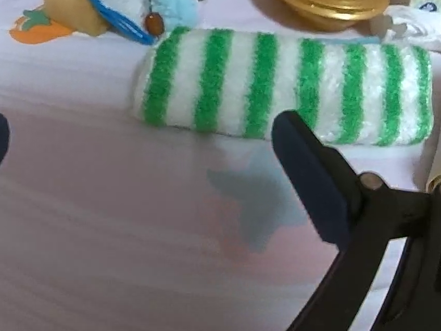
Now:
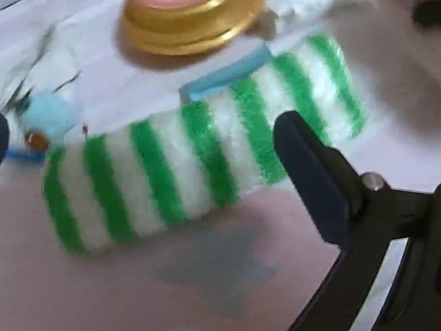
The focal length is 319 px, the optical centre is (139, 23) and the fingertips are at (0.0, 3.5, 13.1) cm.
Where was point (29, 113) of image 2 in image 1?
out of view
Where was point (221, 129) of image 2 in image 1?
[326, 69]
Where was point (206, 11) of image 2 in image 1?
out of view
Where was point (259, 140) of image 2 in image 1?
[350, 95]
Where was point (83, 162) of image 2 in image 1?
[205, 42]
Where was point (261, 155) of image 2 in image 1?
[347, 108]
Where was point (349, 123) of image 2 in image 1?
[417, 125]
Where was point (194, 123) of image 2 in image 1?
[308, 54]
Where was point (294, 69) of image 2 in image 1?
[396, 58]
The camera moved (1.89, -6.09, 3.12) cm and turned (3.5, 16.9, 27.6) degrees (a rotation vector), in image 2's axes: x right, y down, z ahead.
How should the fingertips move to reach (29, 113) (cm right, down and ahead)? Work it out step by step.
Same point in image 1: out of view, so can't triangulate
Estimated depth ≈ 22.8 cm
Right of the camera ≈ -8.4 cm
Down from the camera ≈ 6.9 cm
Offset = (right, down, depth) − fingertips = (-8.4, 6.9, 22.8) − (0.0, 3.5, 13.1) = (-8.4, 3.4, 9.7) cm
Is that point where the fingertips would close? no
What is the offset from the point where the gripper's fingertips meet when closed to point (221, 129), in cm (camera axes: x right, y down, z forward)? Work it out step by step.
Same point in image 1: (326, 69)
Lens distortion: too large to triangulate
Estimated depth ≈ 15.9 cm
Right of the camera ≈ 4.3 cm
Down from the camera ≈ 5.6 cm
Offset = (right, down, depth) − fingertips = (4.3, 5.6, 15.9) − (0.0, 3.5, 13.1) = (4.3, 2.1, 2.8) cm
Is that point where the fingertips would close? no
